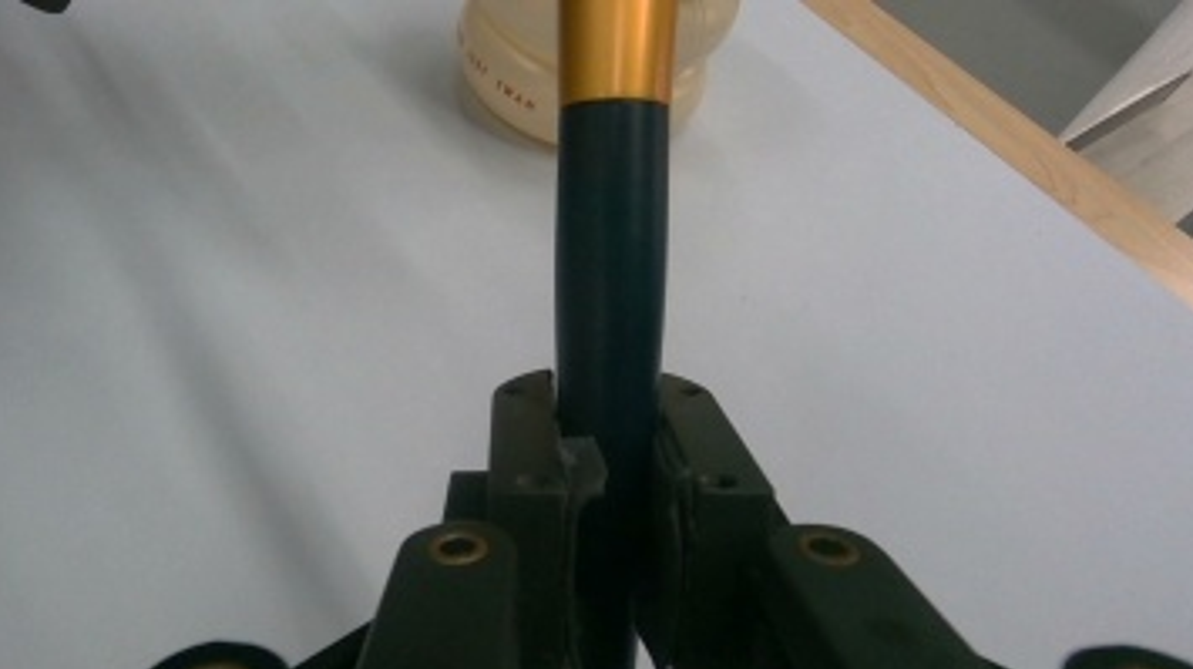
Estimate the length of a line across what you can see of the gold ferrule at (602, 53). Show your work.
Actual span ~ 1.2 cm
Edges: (562, 53), (670, 53)
Apparent span = 670 - 562 = 108 px
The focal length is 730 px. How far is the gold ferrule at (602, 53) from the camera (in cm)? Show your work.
Distance from the camera = focal length * actual span / apparent span = 730 * 1.2 / 108 = 8.1 cm
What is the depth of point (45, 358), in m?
0.20
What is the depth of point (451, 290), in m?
0.24
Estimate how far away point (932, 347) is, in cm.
26.9
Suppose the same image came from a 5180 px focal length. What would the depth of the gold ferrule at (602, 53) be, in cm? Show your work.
Distance from the camera = focal length * actual span / apparent span = 5180 * 1.2 / 108 = 57.6 cm
